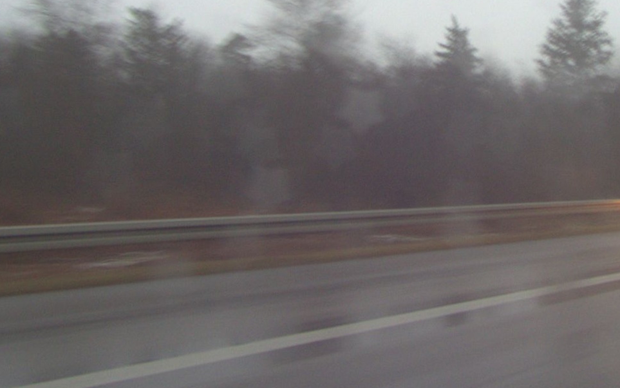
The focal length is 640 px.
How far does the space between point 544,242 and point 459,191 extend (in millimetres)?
32586

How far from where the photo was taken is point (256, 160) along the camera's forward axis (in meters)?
35.8

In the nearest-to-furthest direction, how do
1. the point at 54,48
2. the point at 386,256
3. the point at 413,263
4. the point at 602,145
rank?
1. the point at 413,263
2. the point at 386,256
3. the point at 602,145
4. the point at 54,48

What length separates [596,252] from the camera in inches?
437

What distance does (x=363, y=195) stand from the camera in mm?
31368

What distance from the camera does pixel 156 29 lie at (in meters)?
76.1

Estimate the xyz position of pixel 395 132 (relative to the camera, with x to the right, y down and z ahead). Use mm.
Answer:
(4723, -3207, 34416)

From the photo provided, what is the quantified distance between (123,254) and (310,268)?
1282 cm

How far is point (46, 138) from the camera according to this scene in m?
40.6

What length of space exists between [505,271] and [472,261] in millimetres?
1100

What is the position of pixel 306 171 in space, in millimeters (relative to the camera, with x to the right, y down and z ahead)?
(-118, -1102, 31543)

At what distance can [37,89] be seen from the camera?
3901 cm

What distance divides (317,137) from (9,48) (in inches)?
1163

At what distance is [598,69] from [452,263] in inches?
1415

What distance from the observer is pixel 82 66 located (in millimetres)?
54948

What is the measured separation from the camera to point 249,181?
39760mm

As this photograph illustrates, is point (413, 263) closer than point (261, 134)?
Yes

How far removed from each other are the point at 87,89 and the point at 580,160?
39.7 metres

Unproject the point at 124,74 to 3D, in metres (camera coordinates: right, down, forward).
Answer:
(-15.64, -9.92, 56.54)

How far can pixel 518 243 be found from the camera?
1291 centimetres

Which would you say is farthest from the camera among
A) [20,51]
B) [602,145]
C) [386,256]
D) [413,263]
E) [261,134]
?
[20,51]

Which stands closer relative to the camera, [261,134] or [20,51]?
[261,134]

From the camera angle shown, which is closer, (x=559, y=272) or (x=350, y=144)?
(x=559, y=272)
